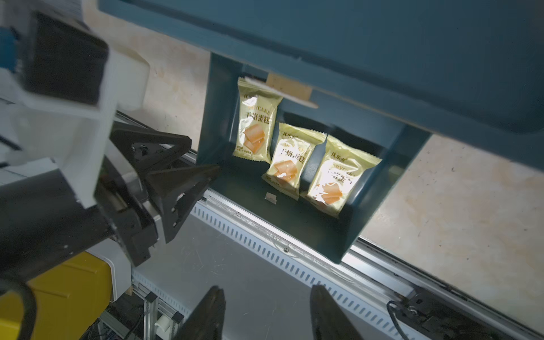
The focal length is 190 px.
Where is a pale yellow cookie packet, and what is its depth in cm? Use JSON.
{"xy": [344, 164], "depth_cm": 20.2}
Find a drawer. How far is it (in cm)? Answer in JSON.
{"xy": [376, 135], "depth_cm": 19.9}
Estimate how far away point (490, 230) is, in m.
0.245
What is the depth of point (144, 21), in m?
0.088
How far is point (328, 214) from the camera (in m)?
0.237
